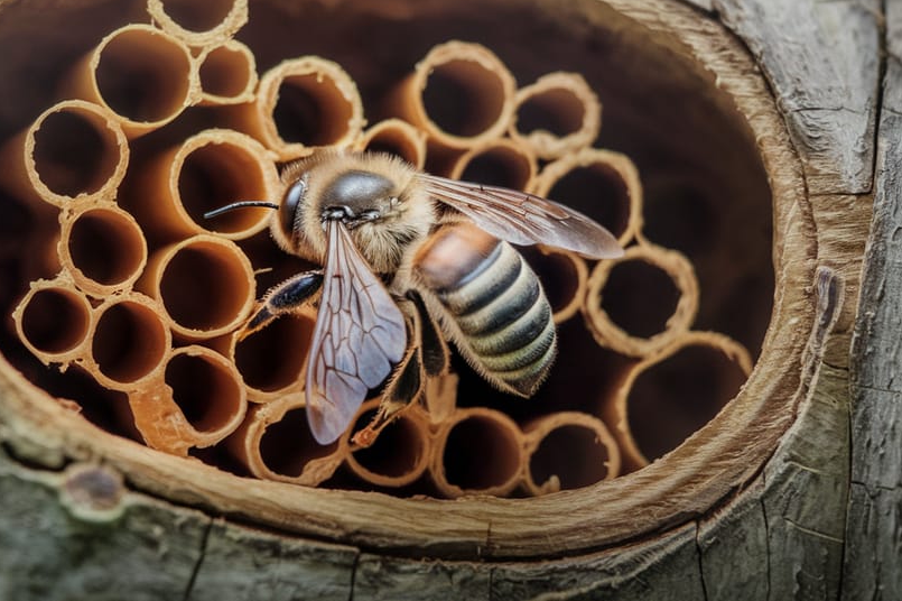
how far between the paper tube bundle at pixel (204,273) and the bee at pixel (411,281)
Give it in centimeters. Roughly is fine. Approximately 1 cm.
